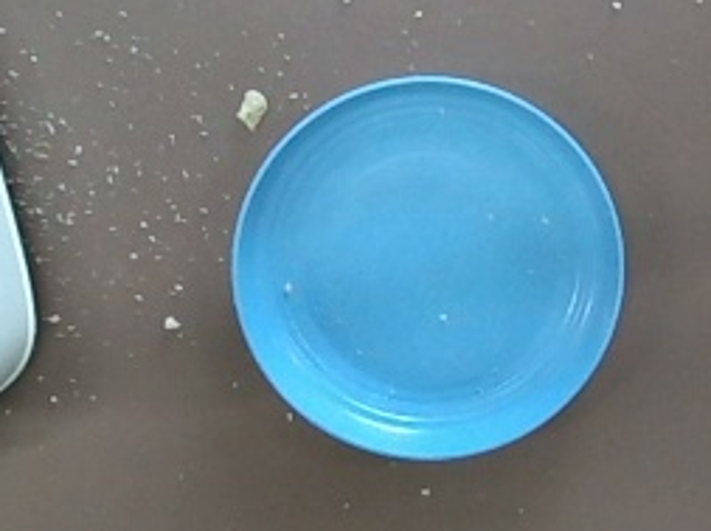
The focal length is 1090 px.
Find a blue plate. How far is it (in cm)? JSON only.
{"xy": [428, 251], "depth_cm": 56.7}
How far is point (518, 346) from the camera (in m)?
0.572
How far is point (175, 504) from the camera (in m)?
0.589
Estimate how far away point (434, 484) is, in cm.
59.0
